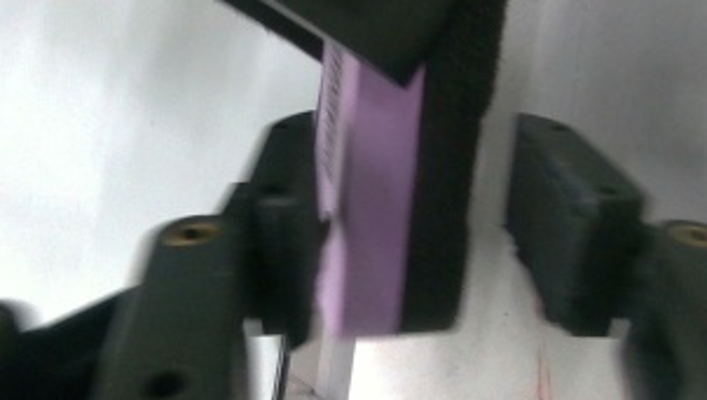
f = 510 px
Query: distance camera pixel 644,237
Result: It's roughly 7.9 cm from the lens.
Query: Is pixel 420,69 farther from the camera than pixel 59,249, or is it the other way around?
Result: Pixel 59,249, it's more distant.
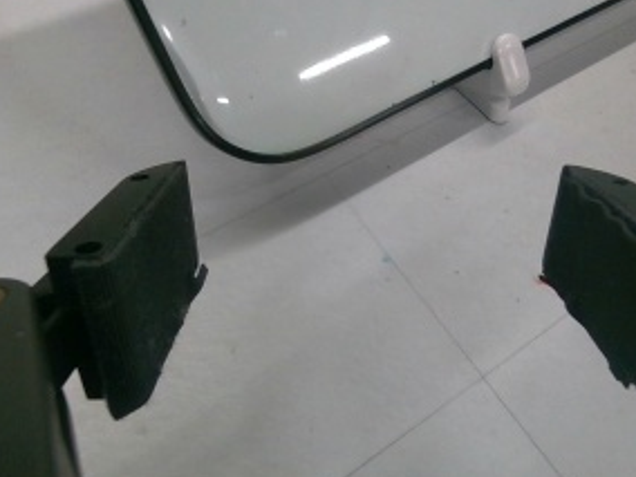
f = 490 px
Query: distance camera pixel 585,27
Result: It's roughly 22.7 cm from the lens.
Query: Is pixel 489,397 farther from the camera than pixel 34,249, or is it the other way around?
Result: Pixel 34,249, it's more distant.
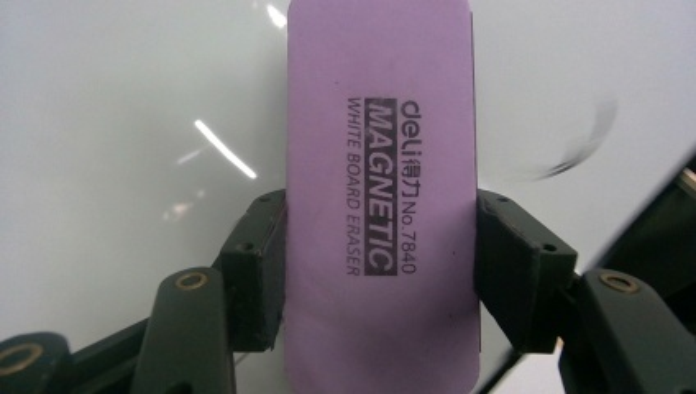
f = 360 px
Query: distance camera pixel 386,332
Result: It's roughly 9.0 cm from the lens.
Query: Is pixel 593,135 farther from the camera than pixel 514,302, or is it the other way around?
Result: Pixel 593,135, it's more distant.
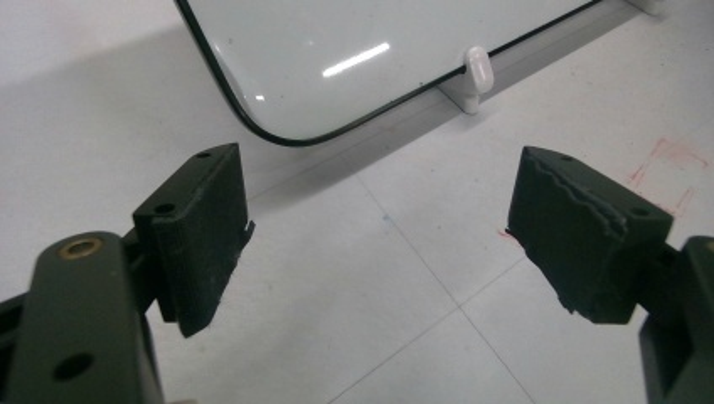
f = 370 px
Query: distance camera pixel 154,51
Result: It's roughly 21.9 cm from the lens.
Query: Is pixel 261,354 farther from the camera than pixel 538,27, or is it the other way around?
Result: Pixel 538,27, it's more distant.
